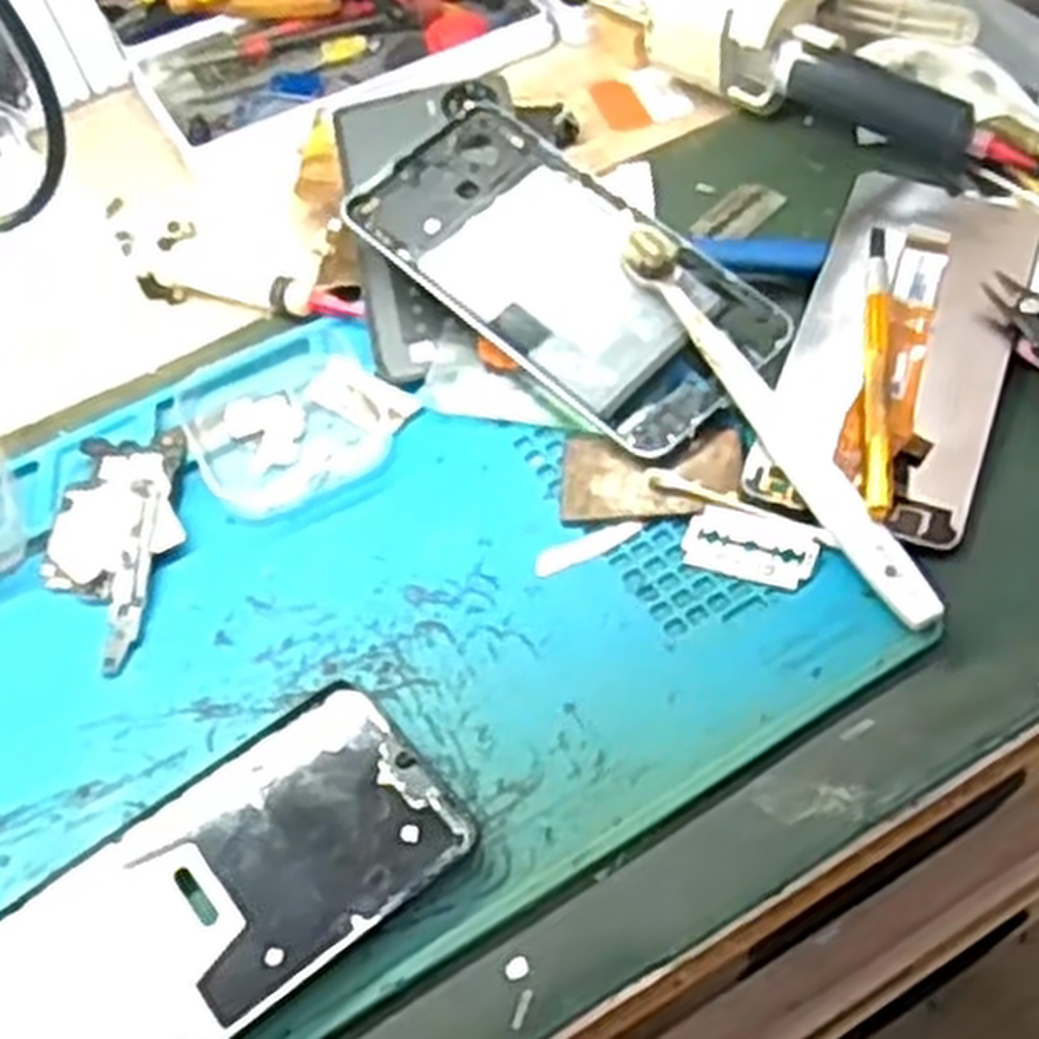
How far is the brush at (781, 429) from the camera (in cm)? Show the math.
Edge pixels: (632, 227), (936, 631)
True span parallel to the image plane: about 16.6 cm
Apparent span = sqrt((936 - 632)^2 + (631 - 227)^2) = 506 px
Focal length: about 1310 px
Depth = focal length * true span / apparent span = 1310 * 16.6 / 506 = 43.0 cm
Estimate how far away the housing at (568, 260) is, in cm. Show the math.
Edge pixels: (391, 162), (727, 404)
True span parallel to the image plane: about 15.2 cm
Apparent span = sqrt((727 - 391)^2 + (404 - 162)^2) = 414 px
Depth = focal length * true span / apparent span = 1310 * 15.2 / 414 = 48.1 cm
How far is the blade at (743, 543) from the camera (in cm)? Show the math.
Edge pixels: (685, 530), (818, 564)
True span parallel to the image plane: about 4.4 cm
Apparent span = sqrt((818 - 685)^2 + (564 - 530)^2) = 137 px
Depth = focal length * true span / apparent span = 1310 * 4.4 / 137 = 42.1 cm
